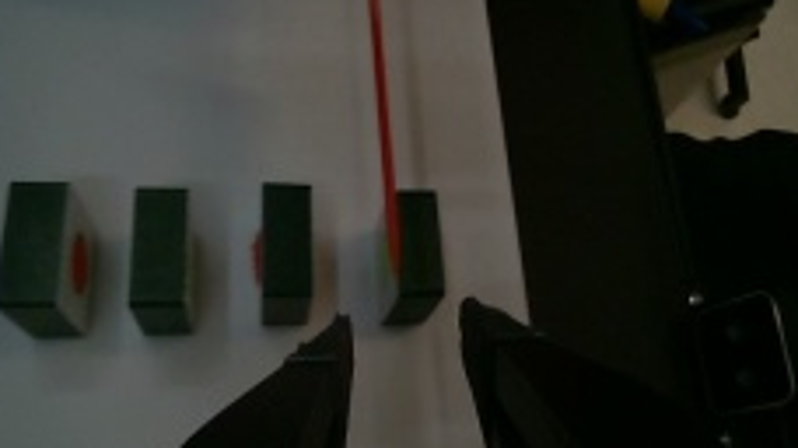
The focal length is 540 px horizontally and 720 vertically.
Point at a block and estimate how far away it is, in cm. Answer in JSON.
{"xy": [47, 271], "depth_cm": 17.8}
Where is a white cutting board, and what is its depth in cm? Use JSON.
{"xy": [106, 50], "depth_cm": 23.9}
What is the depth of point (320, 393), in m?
0.097
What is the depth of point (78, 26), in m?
0.239
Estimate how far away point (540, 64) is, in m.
0.292
